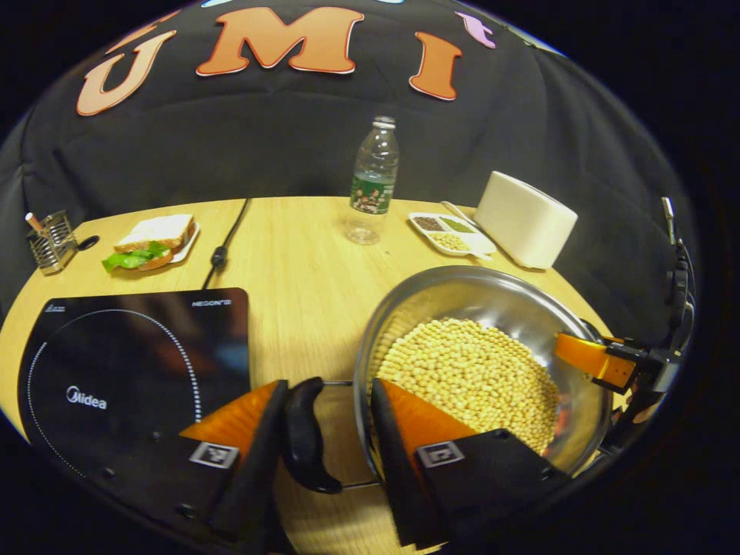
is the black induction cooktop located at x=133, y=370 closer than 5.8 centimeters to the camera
nope
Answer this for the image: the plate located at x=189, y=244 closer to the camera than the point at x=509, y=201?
yep
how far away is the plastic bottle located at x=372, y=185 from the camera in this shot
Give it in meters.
0.326 meters
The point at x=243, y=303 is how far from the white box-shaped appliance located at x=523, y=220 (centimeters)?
50.2 centimeters
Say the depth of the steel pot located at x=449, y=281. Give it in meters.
0.227 meters
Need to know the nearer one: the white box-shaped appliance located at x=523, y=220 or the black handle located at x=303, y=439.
the black handle
